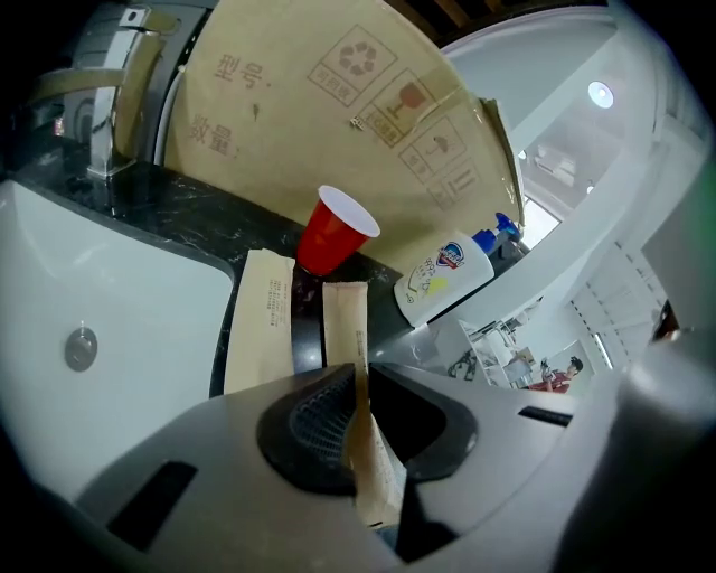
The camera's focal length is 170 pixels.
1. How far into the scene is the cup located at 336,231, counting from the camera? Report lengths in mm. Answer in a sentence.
The depth of the cup located at 336,231 is 145 mm.
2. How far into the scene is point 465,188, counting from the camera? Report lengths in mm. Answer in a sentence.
The depth of point 465,188 is 190 mm.
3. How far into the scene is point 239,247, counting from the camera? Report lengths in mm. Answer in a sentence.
The depth of point 239,247 is 143 mm.
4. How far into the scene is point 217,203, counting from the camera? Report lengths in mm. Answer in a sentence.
The depth of point 217,203 is 149 mm.
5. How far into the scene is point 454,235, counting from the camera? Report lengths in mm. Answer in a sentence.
The depth of point 454,235 is 210 mm.
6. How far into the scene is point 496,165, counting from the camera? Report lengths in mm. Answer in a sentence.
The depth of point 496,165 is 160 mm.
